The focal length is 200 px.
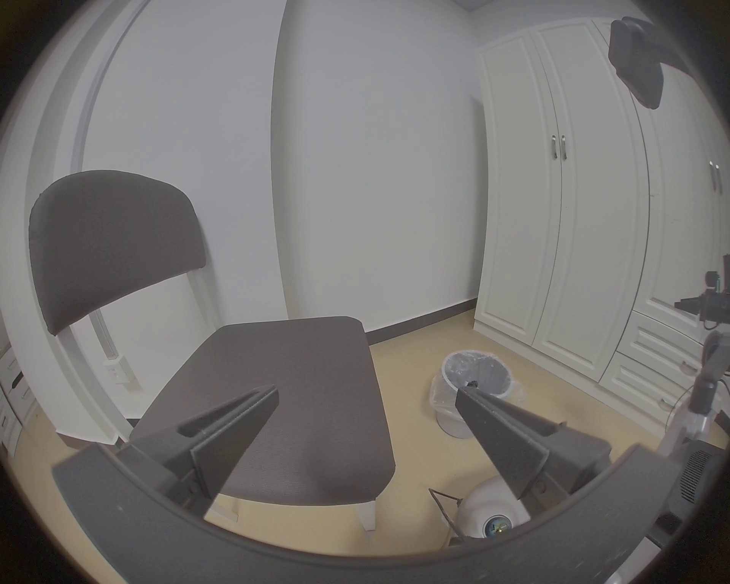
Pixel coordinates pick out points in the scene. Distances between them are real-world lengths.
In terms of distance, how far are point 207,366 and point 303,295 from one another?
568 mm

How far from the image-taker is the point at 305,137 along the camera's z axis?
638 millimetres

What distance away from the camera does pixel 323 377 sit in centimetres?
28.4

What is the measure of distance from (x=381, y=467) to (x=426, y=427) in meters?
0.57

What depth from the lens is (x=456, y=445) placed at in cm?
51.6

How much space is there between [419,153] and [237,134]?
870 millimetres

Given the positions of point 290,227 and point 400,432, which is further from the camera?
point 290,227

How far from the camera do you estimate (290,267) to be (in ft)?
2.58

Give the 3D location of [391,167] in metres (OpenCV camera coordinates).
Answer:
(0.131, -0.601, 0.836)

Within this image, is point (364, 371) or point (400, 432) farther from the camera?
point (400, 432)

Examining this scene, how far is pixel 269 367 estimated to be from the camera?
306 mm

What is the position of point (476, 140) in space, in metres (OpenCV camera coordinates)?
(0.770, -1.038, 1.009)

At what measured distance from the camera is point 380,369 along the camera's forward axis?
0.91m

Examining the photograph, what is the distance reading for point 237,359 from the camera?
12.69 inches

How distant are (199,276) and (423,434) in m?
0.84

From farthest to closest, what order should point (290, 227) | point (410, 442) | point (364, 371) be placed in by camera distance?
point (290, 227), point (410, 442), point (364, 371)

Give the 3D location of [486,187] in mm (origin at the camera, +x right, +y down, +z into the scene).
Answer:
(872, -751, 1159)

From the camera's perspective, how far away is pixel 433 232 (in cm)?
106.4

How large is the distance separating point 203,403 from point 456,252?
53.69 inches

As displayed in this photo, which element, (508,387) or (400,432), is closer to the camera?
(508,387)

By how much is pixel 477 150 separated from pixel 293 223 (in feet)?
4.25

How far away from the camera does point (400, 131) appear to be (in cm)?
79.1

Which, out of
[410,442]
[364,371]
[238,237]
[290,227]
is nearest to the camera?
[364,371]
